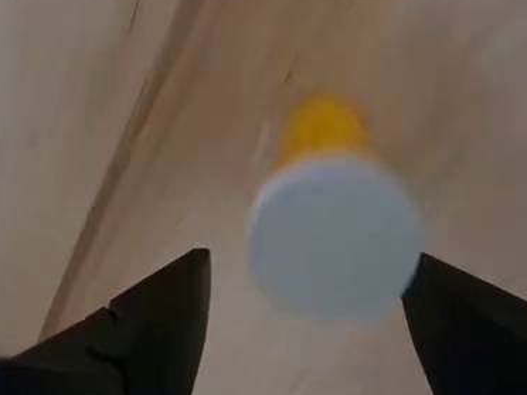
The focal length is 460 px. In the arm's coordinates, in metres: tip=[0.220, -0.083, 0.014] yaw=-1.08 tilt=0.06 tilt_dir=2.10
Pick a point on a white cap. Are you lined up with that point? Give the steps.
White cap: pixel (333, 232)
Spot straight below the gripper: (309, 214)
Gap right in the image ~ 0.002 m
Gap up in the image ~ 0.023 m, after correcting for the viewing angle (in raw pixels, the point is below the landing spot)
Image right, in the arm's axes = (cos(yaw), sin(yaw)) = (cos(-1.08), sin(-1.08)) = (0.471, -0.882)
Image up, in the arm's axes = (-sin(yaw), cos(yaw)) = (0.882, 0.471)
Move = gap right * image right + gap up * image up = 0.002 * (0.471, -0.882) + 0.023 * (0.882, 0.471) = (0.021, 0.009) m
Goal = tip + move = (0.220, -0.083) + (0.021, 0.009) = (0.241, -0.074) m
Distance to move = sqrt(0.021**2 + 0.009**2) = 0.023 m
Lined up (within 0.02 m)? 0.023 >= 0.02, so no
